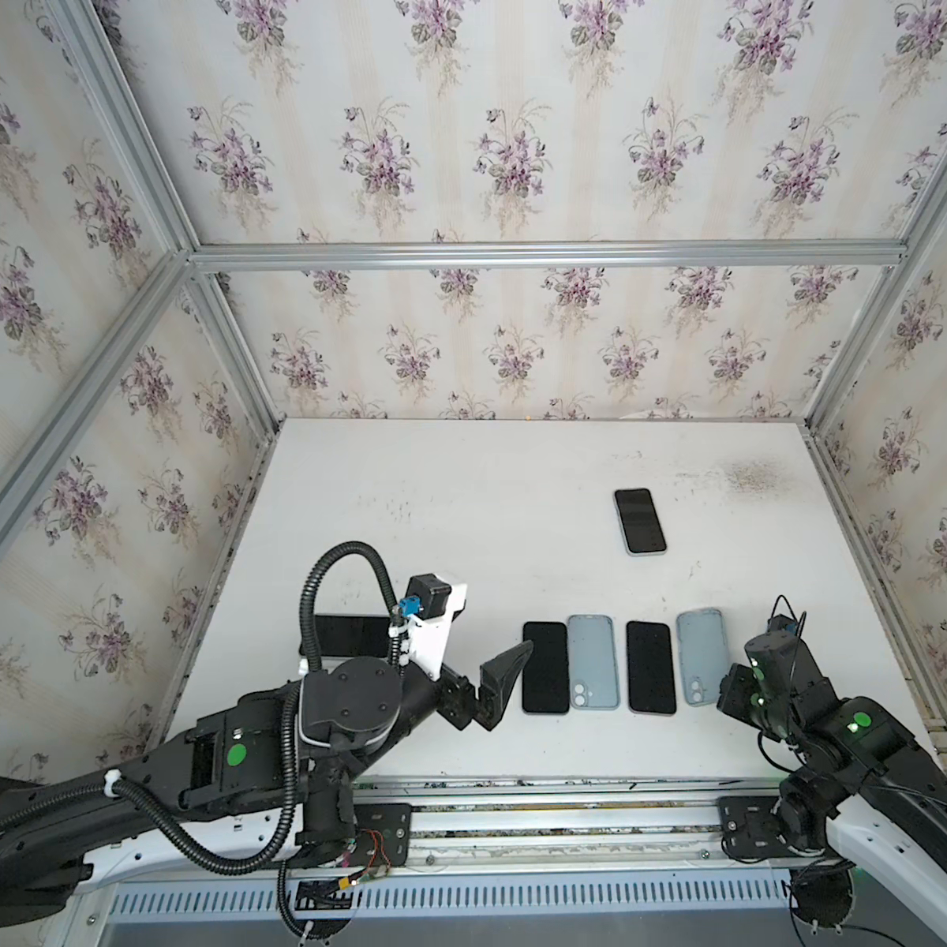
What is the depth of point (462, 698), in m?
0.510
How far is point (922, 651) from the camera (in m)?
0.971
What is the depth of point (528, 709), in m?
0.838
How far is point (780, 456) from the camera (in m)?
1.194
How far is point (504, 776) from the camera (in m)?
0.800
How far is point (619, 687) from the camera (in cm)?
86.9
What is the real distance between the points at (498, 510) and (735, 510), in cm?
45.2
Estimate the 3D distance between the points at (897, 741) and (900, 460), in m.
0.647
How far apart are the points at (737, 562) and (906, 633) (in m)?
0.302
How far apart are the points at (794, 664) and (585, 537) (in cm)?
46.9
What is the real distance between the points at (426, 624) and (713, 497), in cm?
77.3
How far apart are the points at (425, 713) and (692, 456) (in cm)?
84.0
